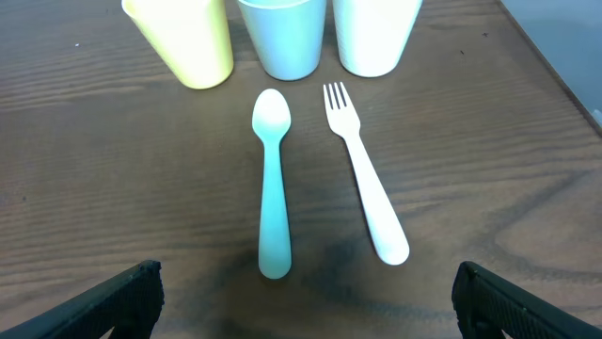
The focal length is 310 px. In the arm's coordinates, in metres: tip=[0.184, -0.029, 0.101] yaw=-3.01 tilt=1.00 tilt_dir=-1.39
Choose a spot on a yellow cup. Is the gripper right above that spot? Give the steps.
Yellow cup: pixel (182, 24)
Spot straight below the gripper: (313, 315)
Offset right in the picture ≈ -0.093 m
Offset up in the picture ≈ 0.189 m
Picture right, in the arm's axes = (cos(yaw), sin(yaw)) = (cos(-3.01), sin(-3.01)) = (-0.991, -0.131)
Picture up, in the arm's axes = (-sin(yaw), cos(yaw)) = (0.131, -0.991)
Move = offset right × picture right + offset up × picture up = -0.093 × (-0.991, -0.131) + 0.189 × (0.131, -0.991) = (0.117, -0.175) m
Goal = tip + move = (0.184, -0.029) + (0.117, -0.175) = (0.301, -0.204) m
Distance to move = √(0.117² + (-0.175)²) = 0.211 m
Lined up (within 0.02 m)? 0.211 ≥ 0.02, so no
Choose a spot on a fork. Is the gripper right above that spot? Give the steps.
Fork: pixel (389, 240)
Spot straight below the gripper: (313, 315)
Offset right in the picture ≈ 0.052 m
Offset up in the picture ≈ 0.045 m
Picture right, in the arm's axes = (cos(yaw), sin(yaw)) = (cos(-3.01), sin(-3.01)) = (-0.991, -0.131)
Picture up, in the arm's axes = (-sin(yaw), cos(yaw)) = (0.131, -0.991)
Move = offset right × picture right + offset up × picture up = 0.052 × (-0.991, -0.131) + 0.045 × (0.131, -0.991) = (-0.046, -0.051) m
Goal = tip + move = (0.184, -0.029) + (-0.046, -0.051) = (0.138, -0.080) m
Distance to move = √((-0.046)² + (-0.051)²) = 0.069 m
Lined up (within 0.02 m)? 0.069 ≥ 0.02, so no
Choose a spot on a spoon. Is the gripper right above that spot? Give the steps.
Spoon: pixel (270, 111)
Spot straight below the gripper: (313, 315)
Offset right in the picture ≈ -0.035 m
Offset up in the picture ≈ 0.159 m
Picture right, in the arm's axes = (cos(yaw), sin(yaw)) = (cos(-3.01), sin(-3.01)) = (-0.991, -0.131)
Picture up, in the arm's axes = (-sin(yaw), cos(yaw)) = (0.131, -0.991)
Move = offset right × picture right + offset up × picture up = -0.035 × (-0.991, -0.131) + 0.159 × (0.131, -0.991) = (0.056, -0.153) m
Goal = tip + move = (0.184, -0.029) + (0.056, -0.153) = (0.240, -0.182) m
Distance to move = √(0.056² + (-0.153)²) = 0.163 m
Lined up (within 0.02 m)? 0.163 ≥ 0.02, so no
